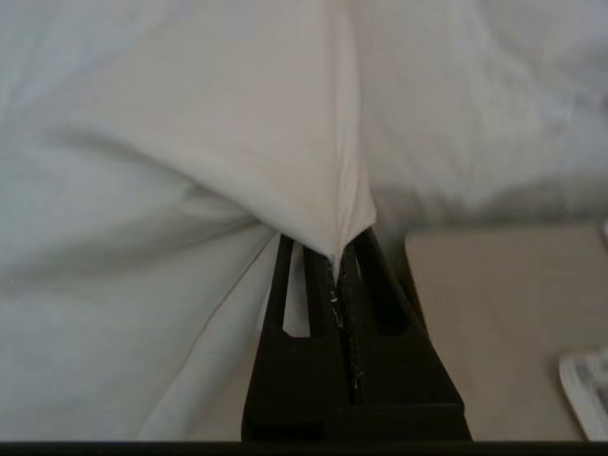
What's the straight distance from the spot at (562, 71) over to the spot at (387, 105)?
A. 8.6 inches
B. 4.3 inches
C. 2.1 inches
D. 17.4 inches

A

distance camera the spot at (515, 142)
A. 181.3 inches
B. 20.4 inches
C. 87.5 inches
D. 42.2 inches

B

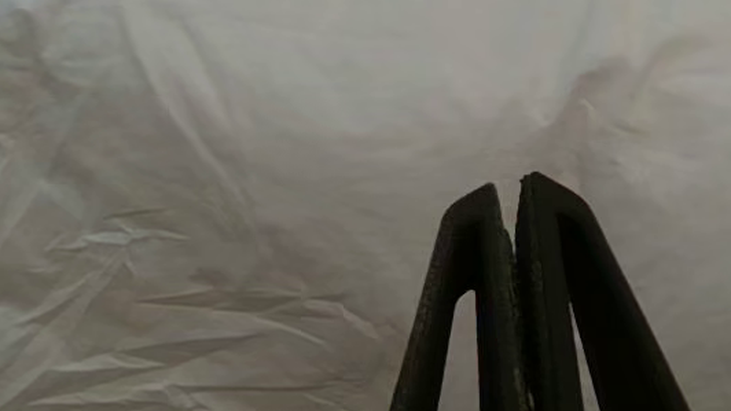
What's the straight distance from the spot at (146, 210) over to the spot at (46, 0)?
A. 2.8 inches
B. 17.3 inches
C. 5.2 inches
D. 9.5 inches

C

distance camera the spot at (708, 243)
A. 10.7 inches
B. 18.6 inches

B

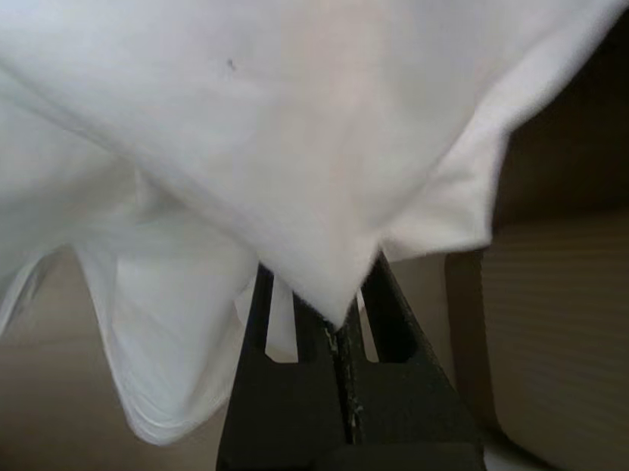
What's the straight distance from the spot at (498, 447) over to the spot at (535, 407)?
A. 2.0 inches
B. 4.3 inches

B

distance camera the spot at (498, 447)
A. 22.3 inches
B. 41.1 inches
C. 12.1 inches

A

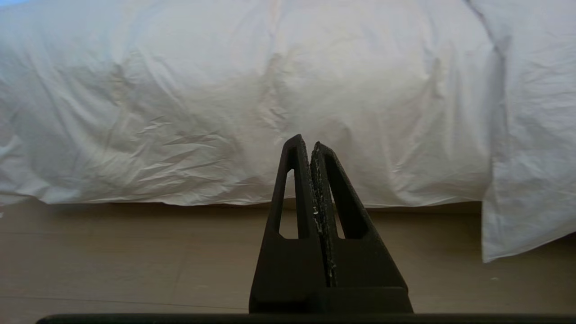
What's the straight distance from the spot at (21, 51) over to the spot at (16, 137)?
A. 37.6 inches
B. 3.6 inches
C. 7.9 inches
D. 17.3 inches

C

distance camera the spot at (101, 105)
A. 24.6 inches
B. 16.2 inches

A

